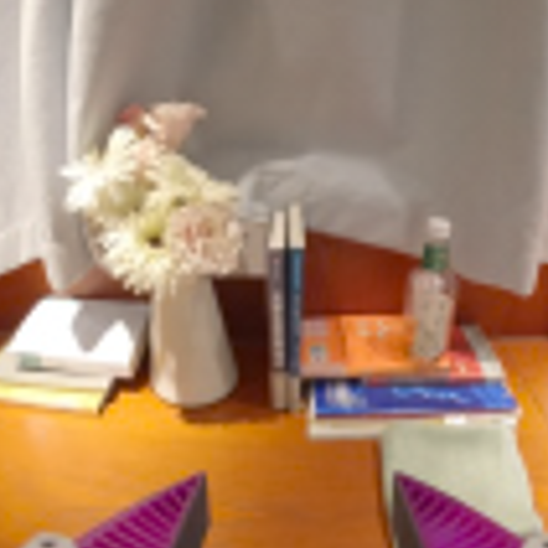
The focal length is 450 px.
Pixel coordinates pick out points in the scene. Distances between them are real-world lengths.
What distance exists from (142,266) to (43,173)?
0.650 feet

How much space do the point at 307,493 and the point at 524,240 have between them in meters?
0.416

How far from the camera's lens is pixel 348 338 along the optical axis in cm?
66.7

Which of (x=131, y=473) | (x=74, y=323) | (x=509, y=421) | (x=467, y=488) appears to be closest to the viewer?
(x=467, y=488)

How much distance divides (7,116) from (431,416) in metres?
0.770

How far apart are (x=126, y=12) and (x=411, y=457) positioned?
0.638m

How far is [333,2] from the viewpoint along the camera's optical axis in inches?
20.87

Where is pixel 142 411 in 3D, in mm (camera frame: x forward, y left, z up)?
(610, 191, -193)

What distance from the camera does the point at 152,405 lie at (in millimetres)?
623

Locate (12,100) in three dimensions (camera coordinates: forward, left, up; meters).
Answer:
(0.588, 0.414, 0.279)

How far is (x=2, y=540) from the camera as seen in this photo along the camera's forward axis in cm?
38.9

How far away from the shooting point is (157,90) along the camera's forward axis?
577 mm

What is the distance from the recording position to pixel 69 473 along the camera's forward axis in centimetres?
49.8

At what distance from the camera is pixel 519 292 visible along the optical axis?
1.801ft

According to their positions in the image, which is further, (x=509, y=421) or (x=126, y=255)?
(x=509, y=421)

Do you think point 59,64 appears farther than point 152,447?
No

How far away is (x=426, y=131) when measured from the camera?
60.9 cm

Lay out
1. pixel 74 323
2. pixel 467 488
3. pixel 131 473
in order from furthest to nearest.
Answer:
pixel 74 323 → pixel 131 473 → pixel 467 488

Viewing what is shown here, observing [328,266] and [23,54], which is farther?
[328,266]

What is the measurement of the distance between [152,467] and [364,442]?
272mm

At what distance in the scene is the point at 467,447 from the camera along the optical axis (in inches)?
19.79

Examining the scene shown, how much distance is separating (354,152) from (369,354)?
0.973 ft

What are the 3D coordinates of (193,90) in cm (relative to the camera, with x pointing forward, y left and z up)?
(60.9, 11.7, 26.6)
